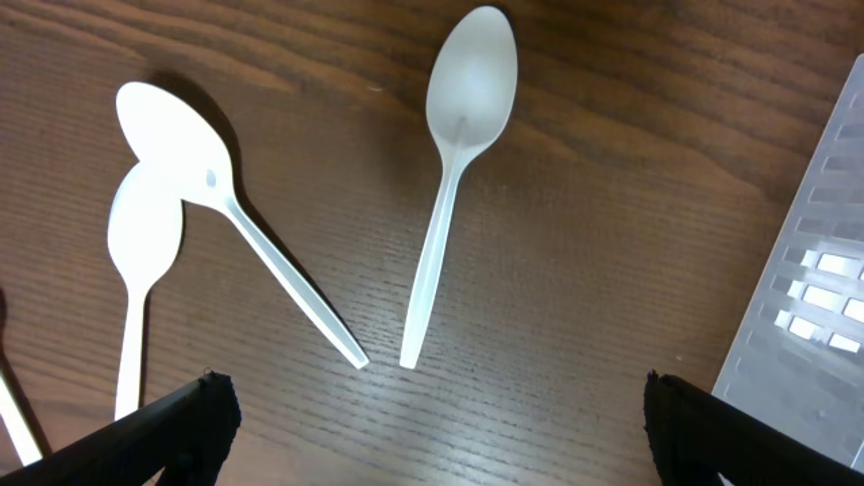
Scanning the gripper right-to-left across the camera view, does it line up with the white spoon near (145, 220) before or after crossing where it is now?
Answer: after
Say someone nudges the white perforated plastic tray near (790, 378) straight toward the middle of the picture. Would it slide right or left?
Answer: left
